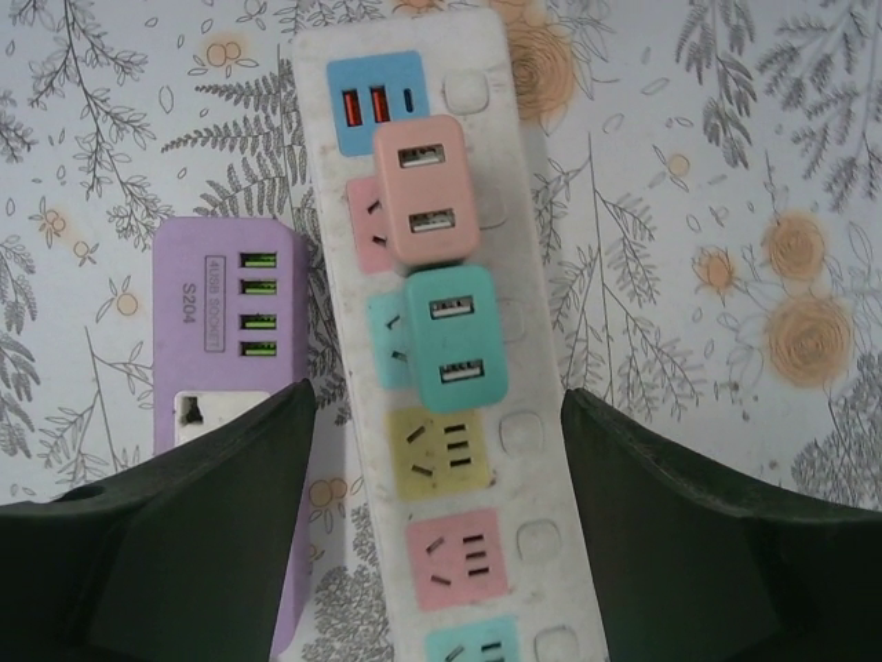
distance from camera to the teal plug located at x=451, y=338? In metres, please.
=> About 0.150 m.
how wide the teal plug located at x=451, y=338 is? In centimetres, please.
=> About 2.7 cm.
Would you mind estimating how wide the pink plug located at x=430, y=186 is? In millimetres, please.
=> About 25 mm.
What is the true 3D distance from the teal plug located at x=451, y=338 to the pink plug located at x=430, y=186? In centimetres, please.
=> About 4.2 cm.
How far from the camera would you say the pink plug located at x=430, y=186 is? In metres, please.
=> About 0.149 m.
